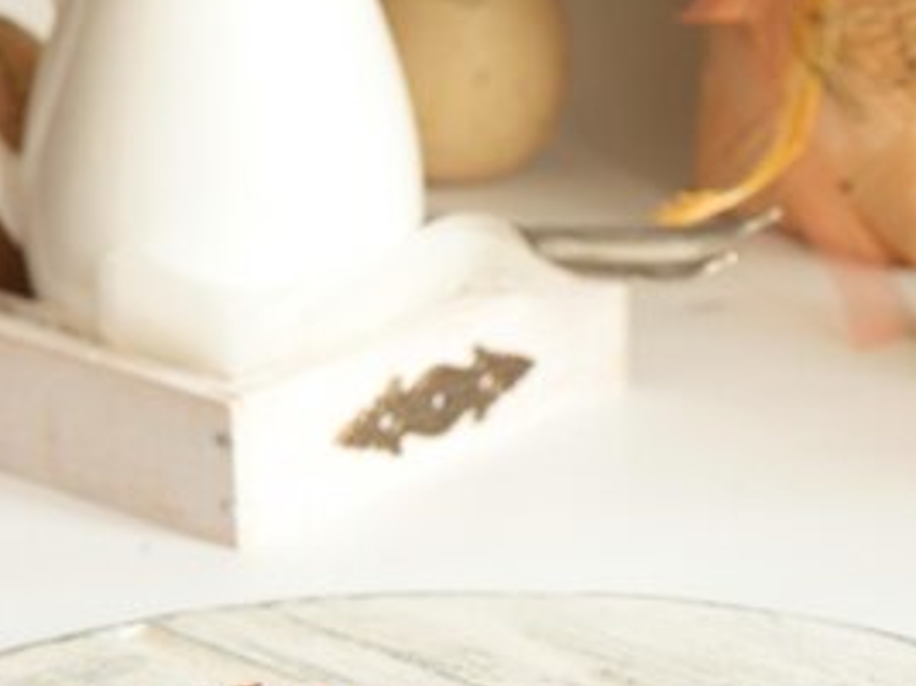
How far away from the viewer does the burlap wrapped vase sit? In m, please.
Answer: 1.65 m
Need depth of the white ceramic pitcher from the camera. In m, please.
Answer: 1.48 m
